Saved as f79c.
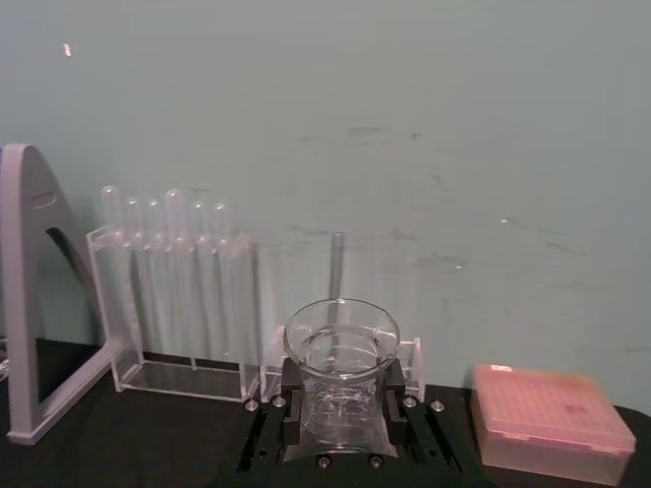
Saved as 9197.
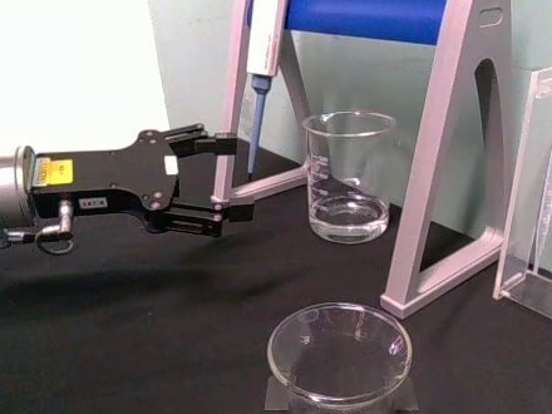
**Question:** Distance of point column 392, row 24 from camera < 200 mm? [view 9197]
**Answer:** Nope.

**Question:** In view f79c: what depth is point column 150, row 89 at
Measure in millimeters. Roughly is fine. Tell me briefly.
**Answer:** Point column 150, row 89 is at a depth of 401 mm.

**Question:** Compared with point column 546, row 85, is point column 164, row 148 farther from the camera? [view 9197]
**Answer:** Yep.

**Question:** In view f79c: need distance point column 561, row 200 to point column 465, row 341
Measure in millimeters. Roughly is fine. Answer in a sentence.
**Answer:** The straight-line distance between point column 561, row 200 and point column 465, row 341 is 175 mm.

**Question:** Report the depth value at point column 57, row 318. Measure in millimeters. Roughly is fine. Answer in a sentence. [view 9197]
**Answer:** The estimated depth of point column 57, row 318 from the camera is 423 mm.

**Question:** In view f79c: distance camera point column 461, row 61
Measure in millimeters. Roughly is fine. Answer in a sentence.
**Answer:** Relative to the camera, point column 461, row 61 sits at a depth of 345 mm.

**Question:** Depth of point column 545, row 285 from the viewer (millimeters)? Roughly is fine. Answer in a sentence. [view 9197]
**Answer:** The distance from the camera to point column 545, row 285 is 398 mm.

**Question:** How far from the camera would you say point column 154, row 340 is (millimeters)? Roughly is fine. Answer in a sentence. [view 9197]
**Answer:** The distance from the camera to point column 154, row 340 comes out to 384 mm.

